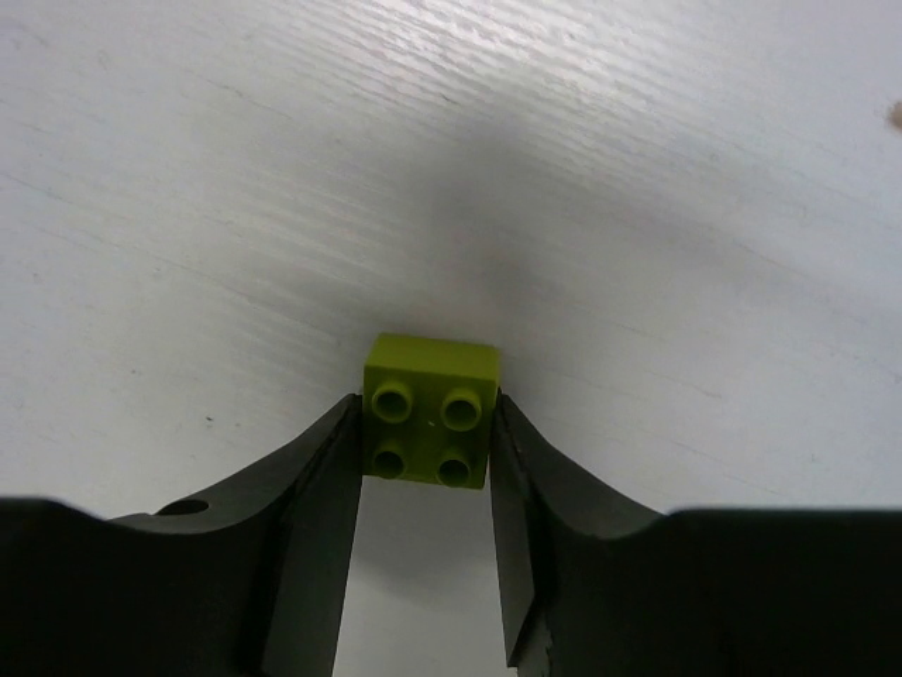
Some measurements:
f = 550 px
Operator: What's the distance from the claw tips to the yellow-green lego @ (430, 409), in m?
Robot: 0.017 meters
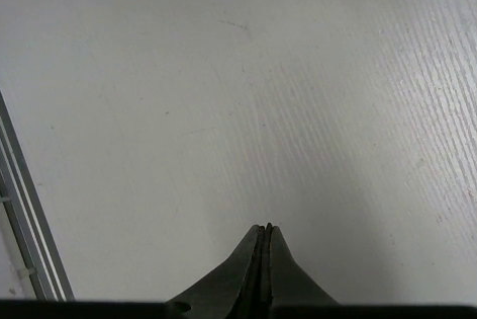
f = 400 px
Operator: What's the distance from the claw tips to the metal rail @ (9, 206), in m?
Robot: 0.280 meters
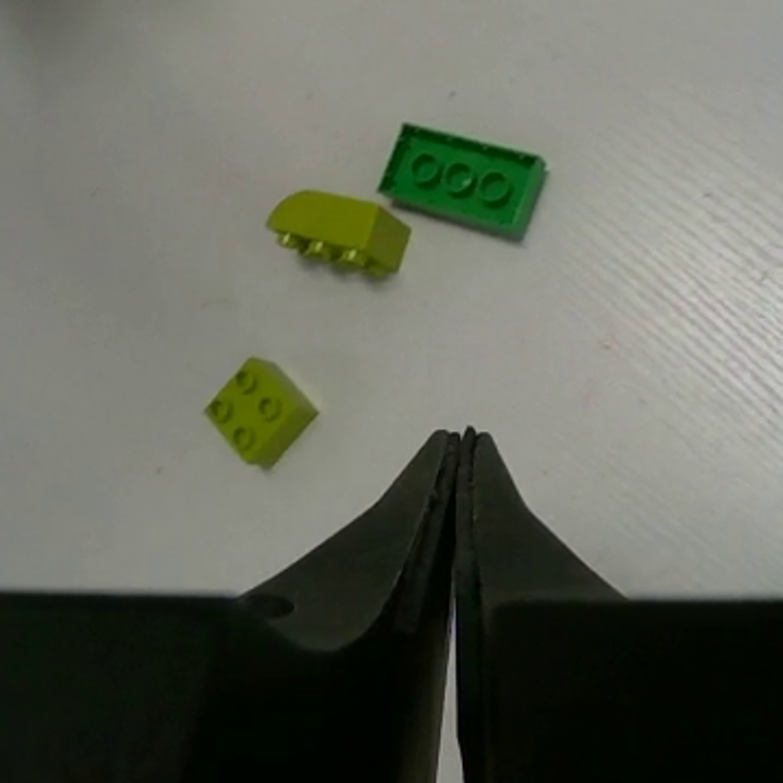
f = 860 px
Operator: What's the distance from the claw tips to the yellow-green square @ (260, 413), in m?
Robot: 0.209 meters
